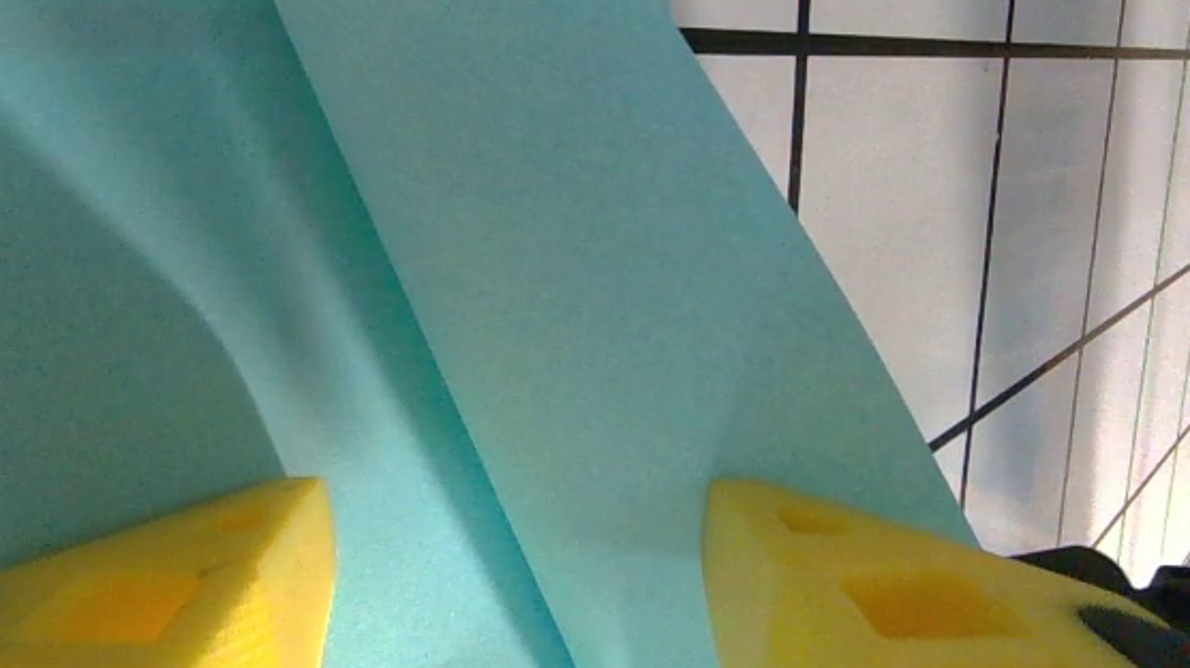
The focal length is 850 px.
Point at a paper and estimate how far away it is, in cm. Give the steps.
Position in the image: (636, 322)
Endpoints: (413, 307), (738, 134)
Span in pixels = sqrt((738 - 413)^2 + (307 - 134)^2) = 368 px
Physical span ≈ 4.0 cm
Depth = focal length * physical span / span in pixels = 850 * 4.0 / 368 = 9.2 cm
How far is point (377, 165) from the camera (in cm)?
8.9
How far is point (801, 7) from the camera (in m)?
0.148
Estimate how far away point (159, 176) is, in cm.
7.9
